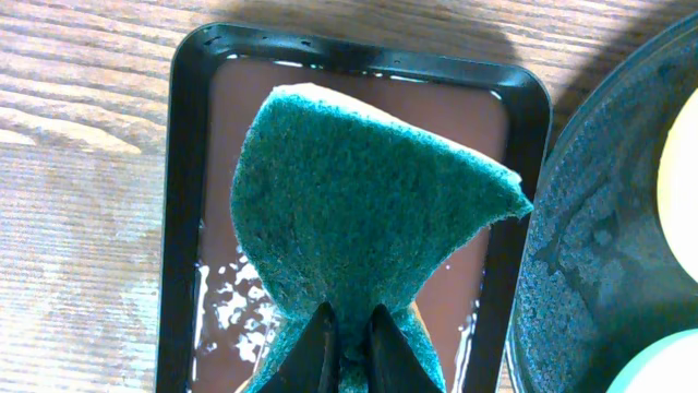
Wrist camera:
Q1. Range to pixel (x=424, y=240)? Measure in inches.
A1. 3.5

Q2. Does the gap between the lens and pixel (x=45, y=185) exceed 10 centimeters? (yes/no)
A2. Yes

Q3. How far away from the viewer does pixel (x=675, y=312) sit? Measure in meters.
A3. 0.235

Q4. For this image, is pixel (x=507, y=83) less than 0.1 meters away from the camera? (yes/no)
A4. No

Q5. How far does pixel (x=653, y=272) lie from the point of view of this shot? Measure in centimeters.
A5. 23.1

